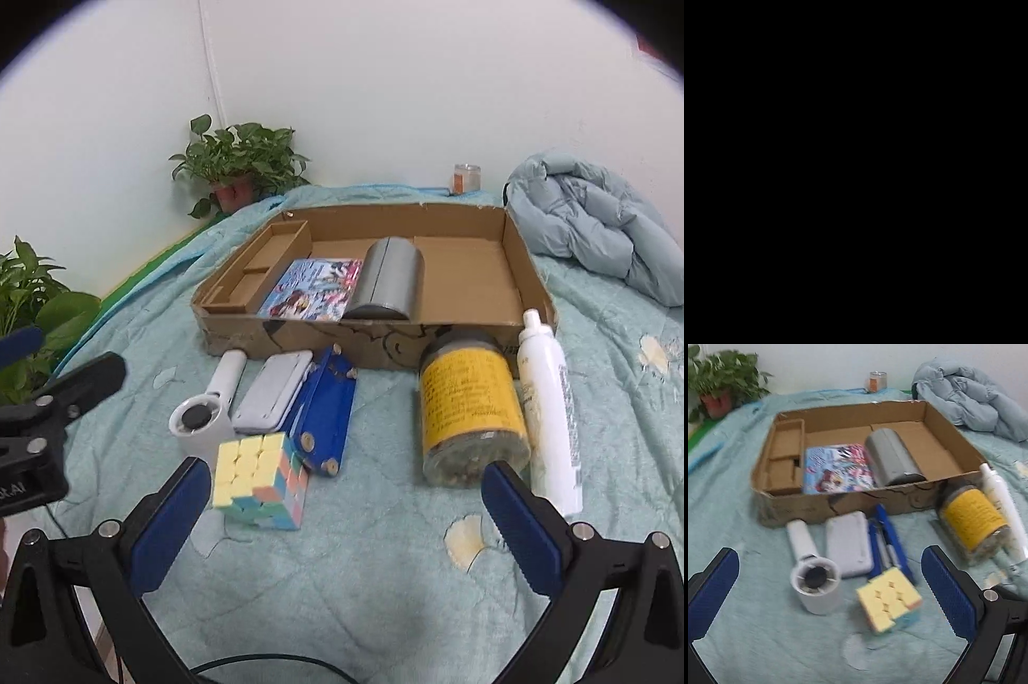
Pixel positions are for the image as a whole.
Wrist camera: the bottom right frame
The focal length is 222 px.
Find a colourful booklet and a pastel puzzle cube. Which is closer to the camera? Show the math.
Colourful booklet: pixel (838, 469), depth ≈ 44.2 cm
Pastel puzzle cube: pixel (888, 598), depth ≈ 22.3 cm
Comparison: 22.3 < 44.2
Closer to the camera: pastel puzzle cube
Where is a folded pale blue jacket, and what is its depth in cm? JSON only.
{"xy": [974, 399], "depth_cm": 59.9}
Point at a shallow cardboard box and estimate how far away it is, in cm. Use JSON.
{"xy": [949, 444], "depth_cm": 51.8}
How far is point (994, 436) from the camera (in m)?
0.585
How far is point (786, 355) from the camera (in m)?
0.917
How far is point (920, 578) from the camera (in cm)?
27.8
